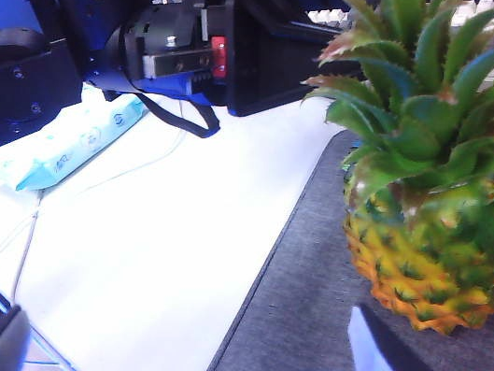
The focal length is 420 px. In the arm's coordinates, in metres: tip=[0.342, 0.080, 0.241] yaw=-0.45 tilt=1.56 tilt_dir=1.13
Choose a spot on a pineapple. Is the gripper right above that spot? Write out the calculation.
Pineapple: pixel (434, 186)
Going straight down, the gripper lands: below the picture
Gap right in the picture ≈ 0.088 m
Gap up in the picture ≈ 0.106 m
Picture right, in the arm's axes = (cos(yaw), sin(yaw)) = (cos(-0.45), sin(-0.45)) = (0.900, -0.435)
Picture up, in the arm's axes = (-sin(yaw), cos(yaw)) = (0.435, 0.900)
Move = gap right · picture right + gap up · picture up = 0.088 · (0.900, -0.435) + 0.106 · (0.435, 0.900) = (0.125, 0.057) m
New position = tip + move = (0.342, 0.080) + (0.125, 0.057) = (0.467, 0.137) m
Length of the move = √(0.125² + 0.057²) = 0.137 m
Lined up (within 0.02 m)? 0.137 ≥ 0.02, so no
